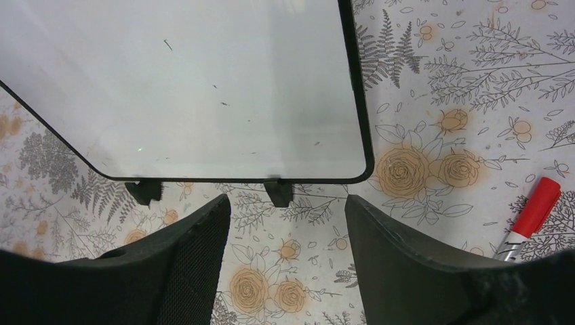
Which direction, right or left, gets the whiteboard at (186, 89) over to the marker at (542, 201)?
Right
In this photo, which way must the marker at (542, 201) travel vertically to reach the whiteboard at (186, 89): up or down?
Up
